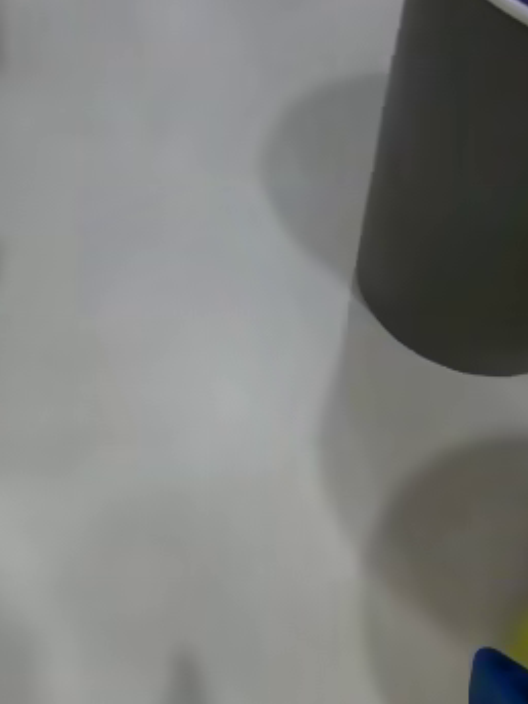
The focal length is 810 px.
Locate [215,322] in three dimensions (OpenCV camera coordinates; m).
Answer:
(-0.031, -0.018, 0.509)

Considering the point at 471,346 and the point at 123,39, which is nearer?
the point at 471,346

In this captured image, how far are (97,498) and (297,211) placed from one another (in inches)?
9.90

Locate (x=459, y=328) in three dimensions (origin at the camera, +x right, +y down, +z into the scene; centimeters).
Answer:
(10.9, -1.2, 47.7)

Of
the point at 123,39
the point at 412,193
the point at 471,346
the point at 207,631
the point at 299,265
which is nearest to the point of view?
the point at 207,631

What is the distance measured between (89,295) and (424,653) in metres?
0.288

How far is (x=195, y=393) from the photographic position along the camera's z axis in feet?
1.565

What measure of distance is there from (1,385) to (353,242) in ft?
0.826

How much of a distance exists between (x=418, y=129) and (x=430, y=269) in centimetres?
7.9

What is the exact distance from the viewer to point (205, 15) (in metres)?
0.683

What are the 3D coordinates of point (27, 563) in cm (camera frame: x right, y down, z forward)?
(-12.3, 11.0, 40.1)

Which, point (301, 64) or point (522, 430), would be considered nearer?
point (522, 430)

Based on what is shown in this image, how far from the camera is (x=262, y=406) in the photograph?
0.479 metres

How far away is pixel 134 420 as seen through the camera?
1.510ft

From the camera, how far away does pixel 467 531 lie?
0.452 meters

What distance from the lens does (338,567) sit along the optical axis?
1.404 ft

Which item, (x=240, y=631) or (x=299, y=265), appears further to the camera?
(x=299, y=265)

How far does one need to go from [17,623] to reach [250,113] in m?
0.408

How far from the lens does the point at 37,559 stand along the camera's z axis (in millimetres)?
403

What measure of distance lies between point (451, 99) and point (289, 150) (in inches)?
9.47

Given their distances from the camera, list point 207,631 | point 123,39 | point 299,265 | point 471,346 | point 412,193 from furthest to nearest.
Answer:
point 123,39 → point 299,265 → point 471,346 → point 412,193 → point 207,631

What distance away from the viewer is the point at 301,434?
1.548 feet

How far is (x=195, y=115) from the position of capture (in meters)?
0.614
